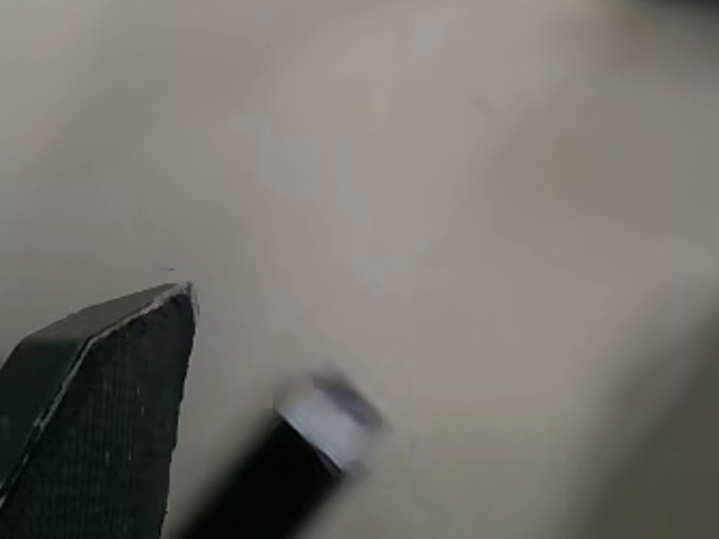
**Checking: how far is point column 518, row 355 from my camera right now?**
11.4 centimetres.

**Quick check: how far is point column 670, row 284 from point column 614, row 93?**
2.7 centimetres.

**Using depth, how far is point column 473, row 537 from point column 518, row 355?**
2.5 centimetres.

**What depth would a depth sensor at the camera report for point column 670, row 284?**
10.8 centimetres.

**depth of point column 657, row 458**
10.7 centimetres.

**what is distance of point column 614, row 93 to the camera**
11.3 centimetres.

